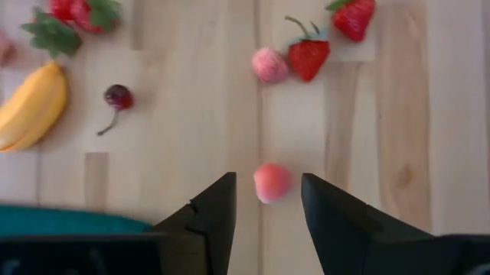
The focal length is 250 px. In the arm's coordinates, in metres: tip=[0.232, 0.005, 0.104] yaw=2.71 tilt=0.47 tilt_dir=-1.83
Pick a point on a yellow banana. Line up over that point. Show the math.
Yellow banana: at (31, 111)
Going straight down, the gripper lands at: (270, 177)
Gap right in the picture ≈ -0.195 m
Gap up in the picture ≈ 0.055 m
Picture right, in the arm's axes = (cos(yaw), sin(yaw)) = (cos(2.71), sin(2.71)) = (-0.908, 0.418)
Picture up, in the arm's axes = (-sin(yaw), cos(yaw)) = (-0.418, -0.908)
Move = gap right · picture right + gap up · picture up = -0.195 · (-0.908, 0.418) + 0.055 · (-0.418, -0.908) = (0.154, -0.131) m
Goal = tip + move = (0.232, 0.005) + (0.154, -0.131) = (0.386, -0.126) m
Length of the move = √(0.154² + (-0.131)²) = 0.202 m
Lined up before moving (within 0.02 m)? 0.202 ≥ 0.02, so no
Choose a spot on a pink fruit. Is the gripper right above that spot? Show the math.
Pink fruit: at (272, 175)
Going straight down, the gripper lands at: (270, 177)
Gap right in the picture ≈ 0.002 m
Gap up in the picture ≈ 0.001 m
Picture right, in the arm's axes = (cos(yaw), sin(yaw)) = (cos(2.71), sin(2.71)) = (-0.908, 0.418)
Picture up, in the arm's axes = (-sin(yaw), cos(yaw)) = (-0.418, -0.908)
Move = gap right · picture right + gap up · picture up = 0.002 · (-0.908, 0.418) + 0.001 · (-0.418, -0.908) = (-0.002, 0.000) m
Goal = tip + move = (0.232, 0.005) + (-0.002, 0.000) = (0.230, 0.005) m
Length of the move = √((-0.002)² + 0.000²) = 0.002 m
Lined up (within 0.02 m)? 0.002 < 0.02, so yes
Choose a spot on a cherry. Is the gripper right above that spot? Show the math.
Cherry: at (118, 95)
Going straight down, the gripper lands at: (270, 177)
Gap right in the picture ≈ -0.127 m
Gap up in the picture ≈ 0.068 m
Picture right, in the arm's axes = (cos(yaw), sin(yaw)) = (cos(2.71), sin(2.71)) = (-0.908, 0.418)
Picture up, in the arm's axes = (-sin(yaw), cos(yaw)) = (-0.418, -0.908)
Move = gap right · picture right + gap up · picture up = -0.127 · (-0.908, 0.418) + 0.068 · (-0.418, -0.908) = (0.087, -0.115) m
Goal = tip + move = (0.232, 0.005) + (0.087, -0.115) = (0.319, -0.110) m
Length of the move = √(0.087² + (-0.115)²) = 0.144 m
Lined up (within 0.02 m)? 0.144 ≥ 0.02, so no
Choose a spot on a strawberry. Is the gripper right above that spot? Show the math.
Strawberry: at (308, 53)
Going straight down, the gripper lands at: (270, 177)
Gap right in the picture ≈ 0.033 m
Gap up in the picture ≈ 0.096 m
Picture right, in the arm's axes = (cos(yaw), sin(yaw)) = (cos(2.71), sin(2.71)) = (-0.908, 0.418)
Picture up, in the arm's axes = (-sin(yaw), cos(yaw)) = (-0.418, -0.908)
Move = gap right · picture right + gap up · picture up = 0.033 · (-0.908, 0.418) + 0.096 · (-0.418, -0.908) = (-0.070, -0.073) m
Goal = tip + move = (0.232, 0.005) + (-0.070, -0.073) = (0.162, -0.068) m
Length of the move = √((-0.070)² + (-0.073)²) = 0.101 m
Lined up (within 0.02 m)? 0.101 ≥ 0.02, so no
